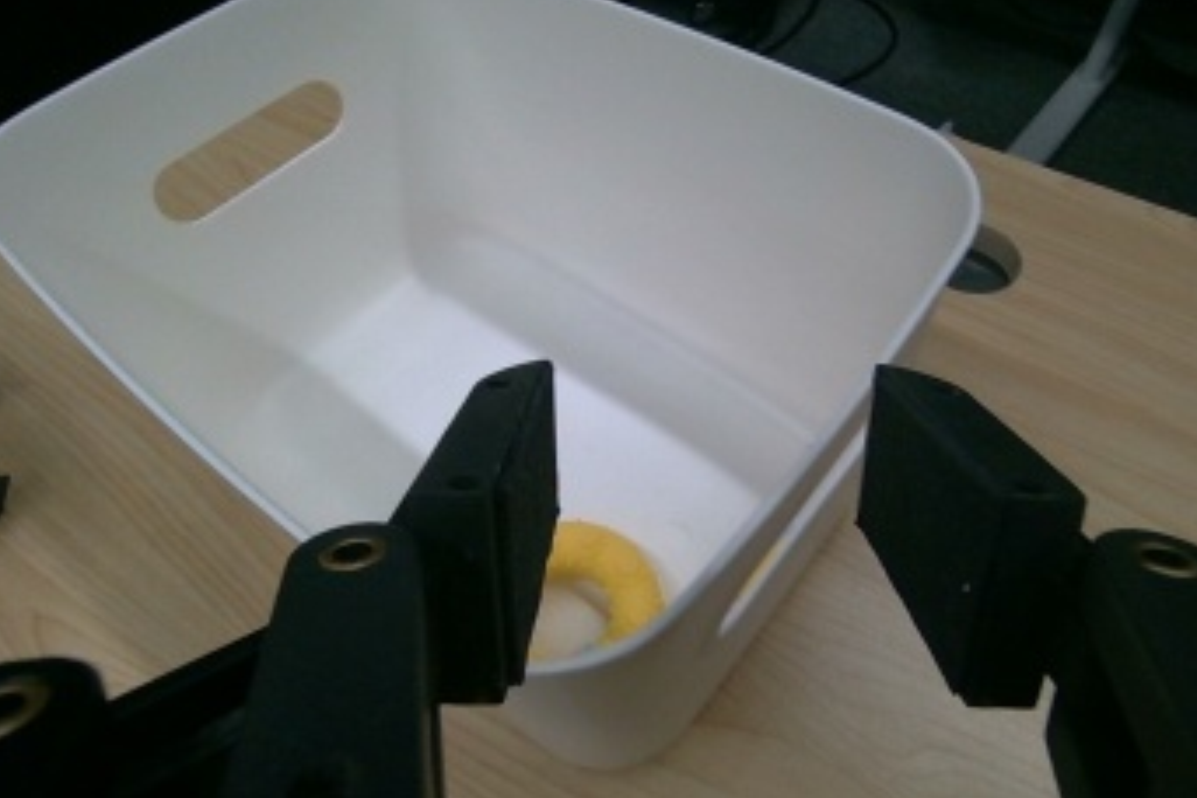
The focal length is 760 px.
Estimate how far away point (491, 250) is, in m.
0.383
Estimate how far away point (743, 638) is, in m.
0.231
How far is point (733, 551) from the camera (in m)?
0.138
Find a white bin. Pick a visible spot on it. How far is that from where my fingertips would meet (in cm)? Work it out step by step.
Where the fingertips would meet: at (709, 443), depth ≈ 11.2 cm
White bin: at (593, 197), depth ≈ 32.8 cm
Forward = object depth - fingertip depth = 32.8 - 11.2 = 21.6 cm
Right of the fingertips ≈ -3.3 cm
Down from the fingertips ≈ -9.3 cm
Total distance = √(forward² + right² + down²) = √(21.6² + (-3.3)² + (-9.3)²) = 23.7 cm
